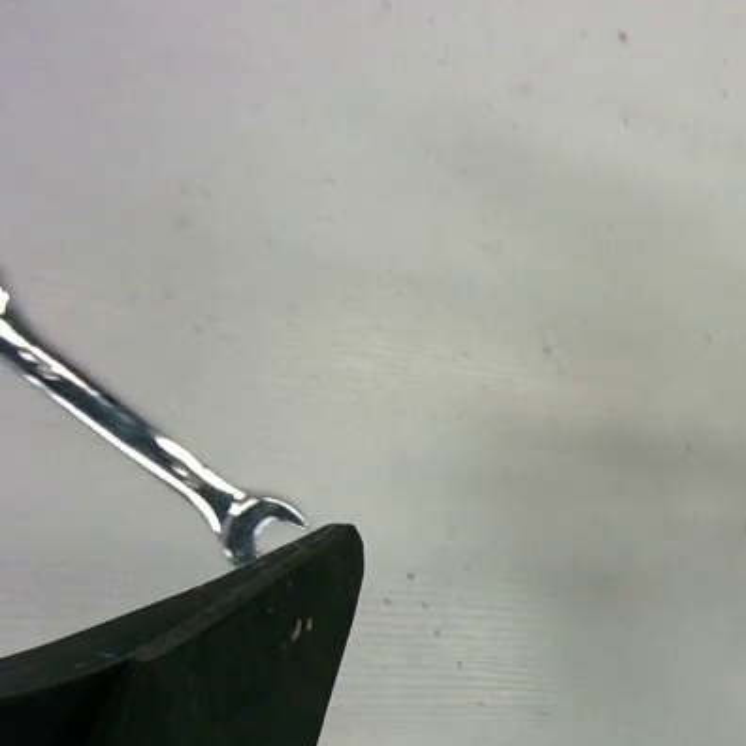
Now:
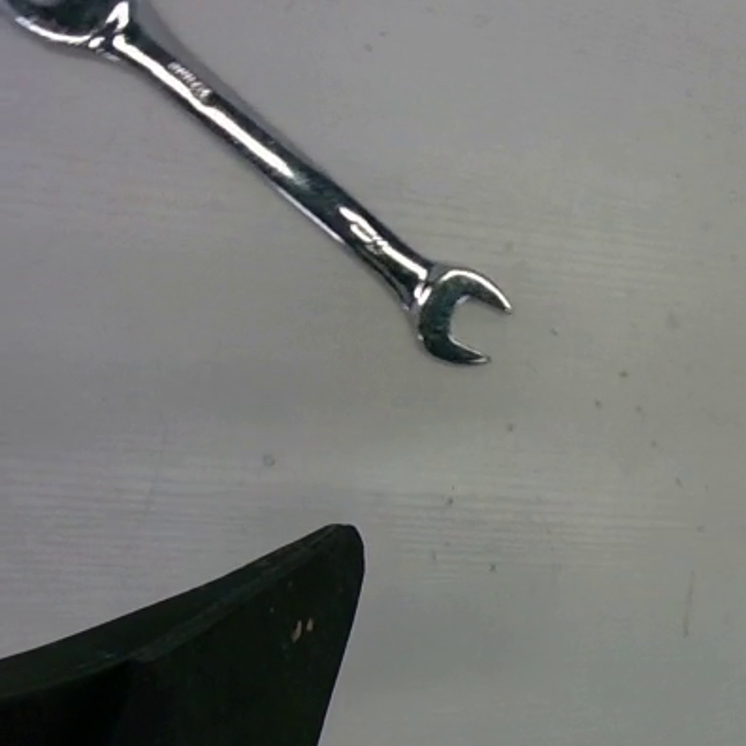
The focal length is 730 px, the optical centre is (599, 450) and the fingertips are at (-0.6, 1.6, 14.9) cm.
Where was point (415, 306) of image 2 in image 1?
[224, 526]
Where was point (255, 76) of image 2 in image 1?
[98, 352]
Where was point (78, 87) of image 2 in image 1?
out of view
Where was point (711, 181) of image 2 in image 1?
[486, 421]
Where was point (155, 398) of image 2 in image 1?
out of view
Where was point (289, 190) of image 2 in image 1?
[118, 437]
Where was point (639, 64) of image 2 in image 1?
[424, 336]
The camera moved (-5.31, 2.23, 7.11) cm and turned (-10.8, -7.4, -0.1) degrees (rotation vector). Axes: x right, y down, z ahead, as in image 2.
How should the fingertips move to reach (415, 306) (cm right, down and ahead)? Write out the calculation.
Match in image 1: (224, 526)
Lens distortion: small
With the camera's turn undone = (224, 526) rotated by (10.8, 7.4, 0.1) degrees = (337, 387)
Disparity in y = 387 − 306 = 81 px
Pixels from centre = 387 − 450 = -63 px
Depth = (focal length × move down − pixels from centre × move ahead) ÷ disparity = (730 × 2.23 − (-63) × 7.11) ÷ 81 = (1627.9 − (-447.93)) ÷ 81 = 2075.83 ÷ 81 = 25.6 cm
Right of the camera = (x − centre x) × depth ÷ focal length = (415 − 599) × 25.6 ÷ 730 = -6.5 cm
Down from the camera = (y − centre y) × depth ÷ focal length = (306 − 450) × 25.6 ÷ 730 = -5.0 cm
Offset = (right, down, depth) − fingertips = (-6.5, -5.0, 25.6) − (-0.6, 1.6, 14.9) = (-5.9, -6.6, 10.7) cm
Between the fingers? no
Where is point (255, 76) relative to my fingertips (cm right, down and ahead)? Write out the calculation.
Match in image 1: (98, 352)
Lens distortion: small
With the camera's turn undone = (98, 352) rotated by (10.8, 7.4, 0.1) degrees = (209, 219)
Disparity in y = 219 − 76 = 143 px
Pixels from centre = 219 − 450 = -231 px
Depth = (focal length × move down − pixels from centre × move ahead) ÷ disparity = (730 × 2.23 − (-231) × 7.11) ÷ 143 = (1627.9 − (-1642.41)) ÷ 143 = 3270.31 ÷ 143 = 22.9 cm
Right of the camera = (x − centre x) × depth ÷ focal length = (255 − 599) × 22.9 ÷ 730 = -10.8 cm
Down from the camera = (y − centre y) × depth ÷ focal length = (76 − 450) × 22.9 ÷ 730 = -11.7 cm
Offset = (right, down, depth) − fingertips = (-10.8, -11.7, 22.9) − (-0.6, 1.6, 14.9) = (-10.2, -13.3, 8.0) cm
Between the fingers? no
